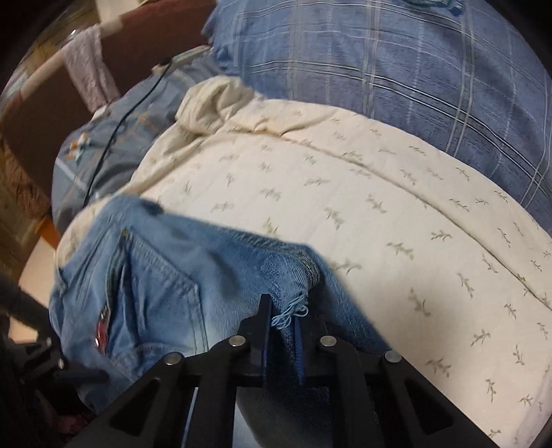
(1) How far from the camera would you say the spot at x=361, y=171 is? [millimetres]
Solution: around 220 mm
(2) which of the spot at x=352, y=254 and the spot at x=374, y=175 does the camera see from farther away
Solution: the spot at x=374, y=175
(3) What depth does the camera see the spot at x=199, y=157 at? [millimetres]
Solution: around 297 mm
